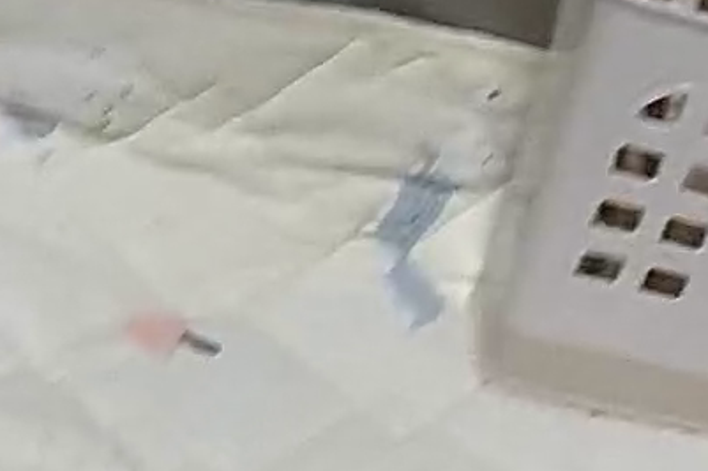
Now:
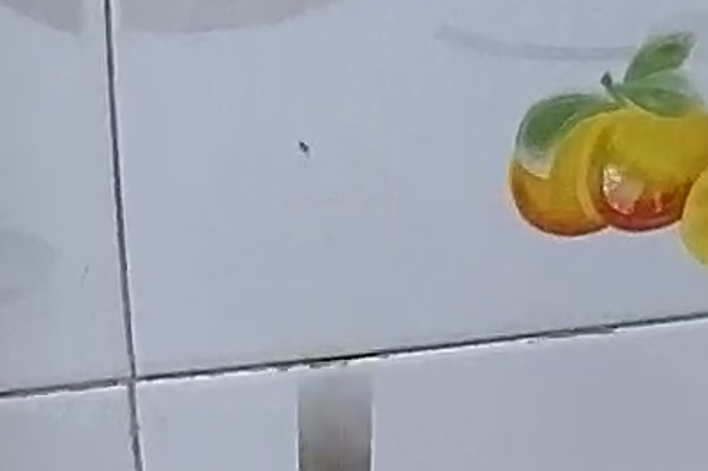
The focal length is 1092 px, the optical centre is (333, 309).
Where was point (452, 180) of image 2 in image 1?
out of view
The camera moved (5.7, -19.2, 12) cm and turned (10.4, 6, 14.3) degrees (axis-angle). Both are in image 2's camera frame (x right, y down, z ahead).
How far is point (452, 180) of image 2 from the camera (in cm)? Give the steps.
Match in image 1: out of view, so can't triangulate
Depth by eye ~ 27.5 cm
